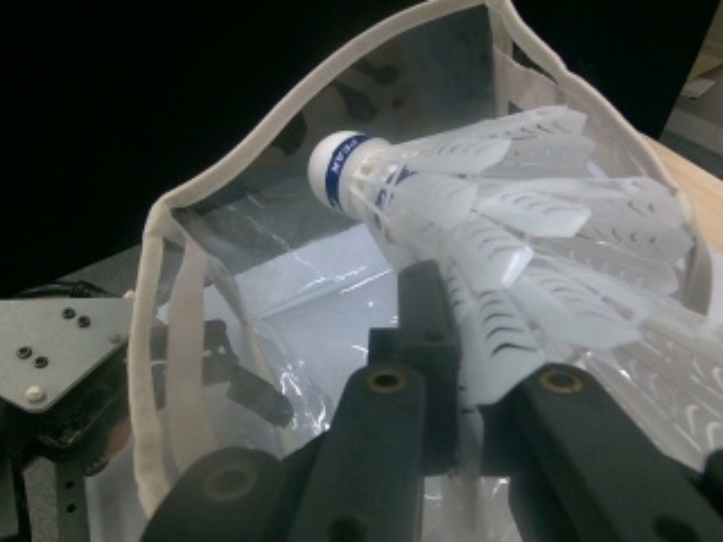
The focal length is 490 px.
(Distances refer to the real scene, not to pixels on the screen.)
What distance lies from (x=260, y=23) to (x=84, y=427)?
0.828m

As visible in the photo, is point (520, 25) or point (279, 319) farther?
point (279, 319)

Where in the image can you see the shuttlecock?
(509, 226)

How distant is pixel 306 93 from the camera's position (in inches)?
9.65

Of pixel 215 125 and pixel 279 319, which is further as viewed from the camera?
pixel 215 125

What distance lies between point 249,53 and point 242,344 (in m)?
0.700

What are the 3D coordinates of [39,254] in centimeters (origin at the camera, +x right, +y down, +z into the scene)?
(-67.5, -3.6, 108.2)

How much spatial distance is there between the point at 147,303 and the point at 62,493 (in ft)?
0.305

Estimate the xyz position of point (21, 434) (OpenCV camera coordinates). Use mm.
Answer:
(-149, 72, 227)

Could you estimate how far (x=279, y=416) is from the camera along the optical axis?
0.943 feet

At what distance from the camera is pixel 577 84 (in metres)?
0.204

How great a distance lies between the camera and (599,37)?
98.1 cm

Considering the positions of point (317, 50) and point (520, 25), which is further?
point (317, 50)

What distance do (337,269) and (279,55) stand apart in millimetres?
649

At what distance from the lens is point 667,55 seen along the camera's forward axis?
3.446 feet

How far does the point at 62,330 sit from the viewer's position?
21.1cm

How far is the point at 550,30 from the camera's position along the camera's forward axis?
94.6cm

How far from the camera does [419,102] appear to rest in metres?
0.314
